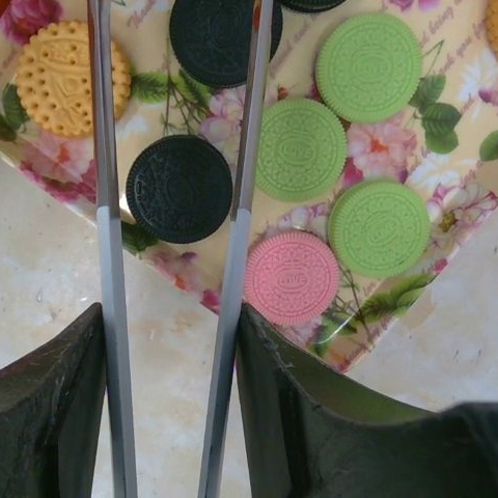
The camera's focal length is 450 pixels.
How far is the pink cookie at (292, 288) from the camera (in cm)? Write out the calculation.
Real size ≈ 4.5 cm
Opposite edges: (292, 229), (292, 325)
Size in pixels = 325 − 229 = 96 px
Depth = focal length × real size / size in pixels = 450 × 4.5 / 96 = 21.1 cm
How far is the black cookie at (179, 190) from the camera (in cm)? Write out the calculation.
Real size ≈ 4.7 cm
Opposite edges: (179, 135), (179, 244)
Size in pixels = 244 − 135 = 109 px
Depth = focal length × real size / size in pixels = 450 × 4.7 / 109 = 19.4 cm
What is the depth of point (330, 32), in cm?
19.1
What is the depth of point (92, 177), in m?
0.206
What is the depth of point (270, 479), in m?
0.087
